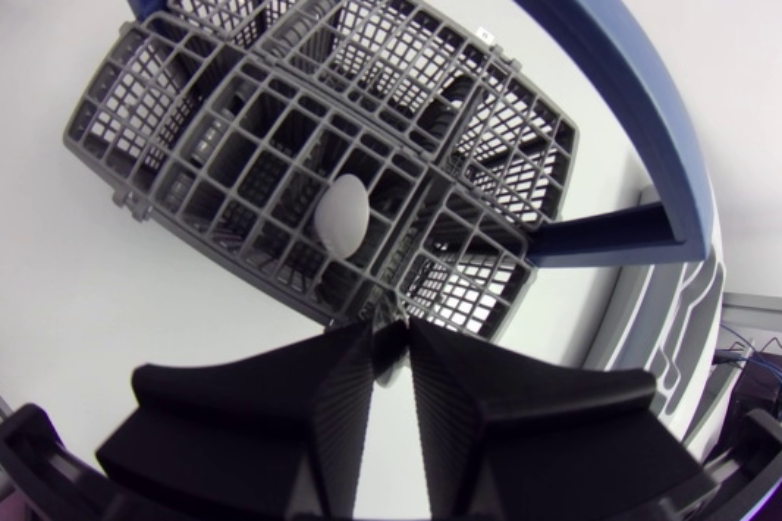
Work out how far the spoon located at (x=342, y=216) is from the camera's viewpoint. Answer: Close to 0.10 m.
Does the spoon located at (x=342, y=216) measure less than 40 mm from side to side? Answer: yes
